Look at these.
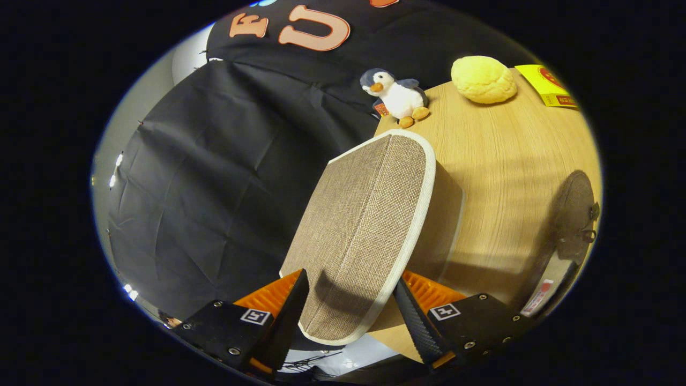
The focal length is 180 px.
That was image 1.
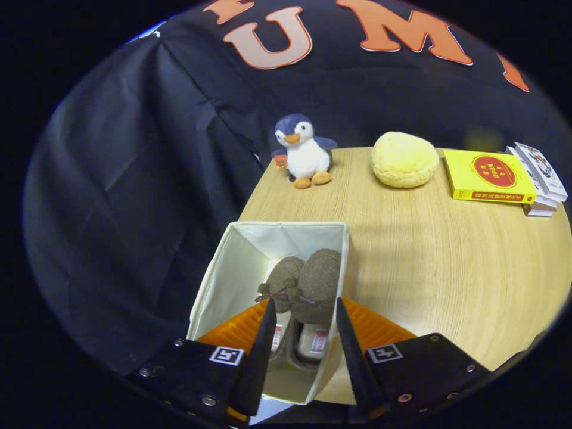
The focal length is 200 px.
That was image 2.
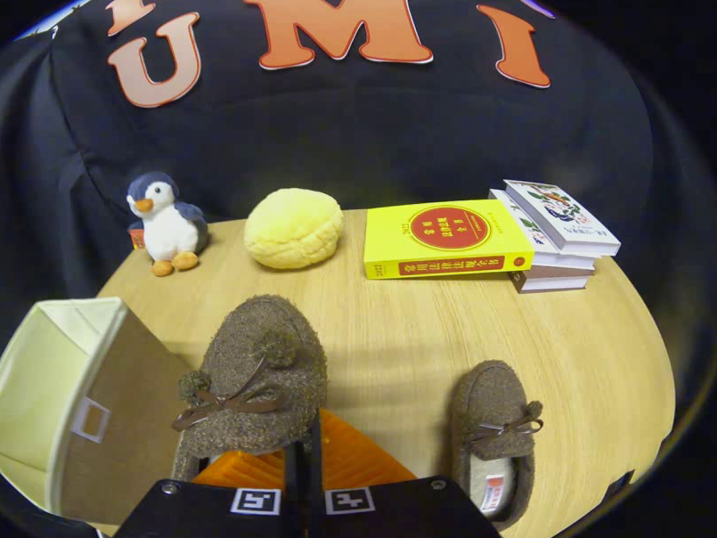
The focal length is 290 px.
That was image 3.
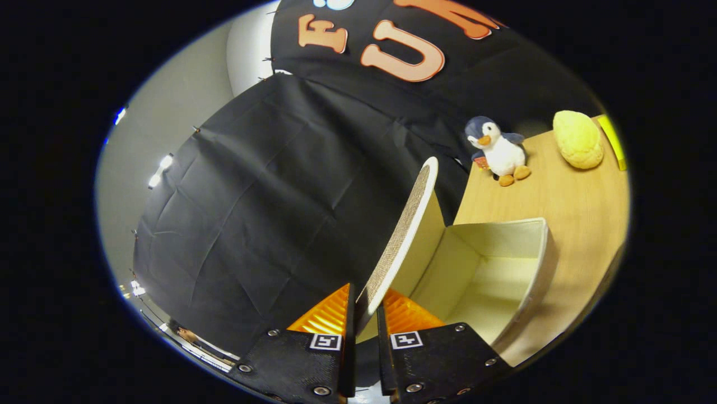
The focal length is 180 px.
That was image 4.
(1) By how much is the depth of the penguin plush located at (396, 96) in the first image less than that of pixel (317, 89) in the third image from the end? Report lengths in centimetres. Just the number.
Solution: 12.5
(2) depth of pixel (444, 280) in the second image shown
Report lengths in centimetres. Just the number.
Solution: 25.3
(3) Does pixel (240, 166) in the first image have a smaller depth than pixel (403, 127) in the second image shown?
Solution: no
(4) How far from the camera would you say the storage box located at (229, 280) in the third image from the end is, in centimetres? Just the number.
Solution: 29.0
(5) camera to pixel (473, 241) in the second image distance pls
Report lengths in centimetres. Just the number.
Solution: 26.0
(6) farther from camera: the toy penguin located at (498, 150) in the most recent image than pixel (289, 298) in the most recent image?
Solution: no
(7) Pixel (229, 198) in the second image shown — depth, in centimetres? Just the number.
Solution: 94.5
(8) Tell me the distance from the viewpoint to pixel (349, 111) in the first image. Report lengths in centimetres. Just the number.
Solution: 85.1
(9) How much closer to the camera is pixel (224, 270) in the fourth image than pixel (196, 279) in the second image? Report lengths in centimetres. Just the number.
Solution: 21.3
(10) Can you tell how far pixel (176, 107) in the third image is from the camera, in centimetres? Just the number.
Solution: 52.7
